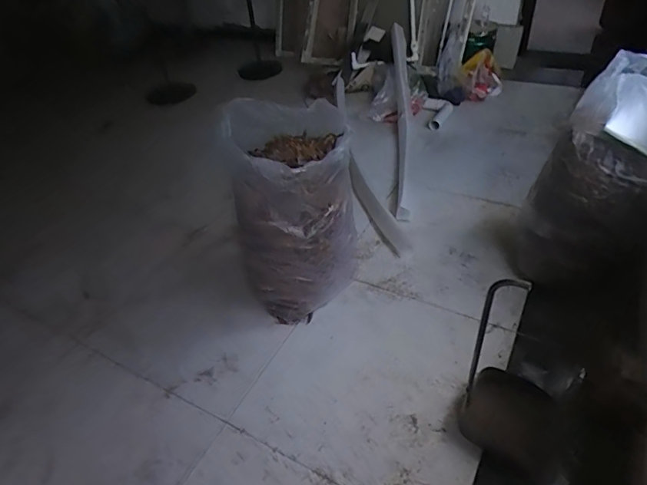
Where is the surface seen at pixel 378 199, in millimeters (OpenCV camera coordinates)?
(276, -215, 2233)

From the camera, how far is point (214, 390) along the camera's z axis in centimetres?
157.3

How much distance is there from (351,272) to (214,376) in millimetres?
705

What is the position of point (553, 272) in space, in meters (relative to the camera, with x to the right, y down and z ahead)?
(0.843, 0.111, 1.626)

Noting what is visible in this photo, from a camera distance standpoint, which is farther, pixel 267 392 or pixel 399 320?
pixel 399 320

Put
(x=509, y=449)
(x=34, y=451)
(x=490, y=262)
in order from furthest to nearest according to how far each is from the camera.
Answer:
(x=490, y=262) > (x=34, y=451) > (x=509, y=449)

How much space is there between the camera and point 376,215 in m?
2.171

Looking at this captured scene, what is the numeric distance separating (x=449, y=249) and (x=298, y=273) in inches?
29.16

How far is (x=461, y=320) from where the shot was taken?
5.556 feet

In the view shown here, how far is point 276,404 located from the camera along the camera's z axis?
5.007 ft

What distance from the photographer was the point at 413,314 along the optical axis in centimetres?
175.0

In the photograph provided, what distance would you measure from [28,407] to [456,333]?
1659 mm

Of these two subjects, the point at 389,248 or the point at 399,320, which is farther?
the point at 389,248

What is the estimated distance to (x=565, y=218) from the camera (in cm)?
160.1

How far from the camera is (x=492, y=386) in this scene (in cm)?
138.3

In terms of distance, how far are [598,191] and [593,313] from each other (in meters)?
0.413

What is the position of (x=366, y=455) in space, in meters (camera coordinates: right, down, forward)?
(0.133, 0.663, 1.379)

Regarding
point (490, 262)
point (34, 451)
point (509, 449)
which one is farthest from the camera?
point (490, 262)

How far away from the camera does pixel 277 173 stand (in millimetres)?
1419

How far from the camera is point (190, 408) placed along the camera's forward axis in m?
1.528

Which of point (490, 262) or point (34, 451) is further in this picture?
point (490, 262)

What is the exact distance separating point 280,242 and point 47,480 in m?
1.069

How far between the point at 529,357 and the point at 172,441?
1.249 meters
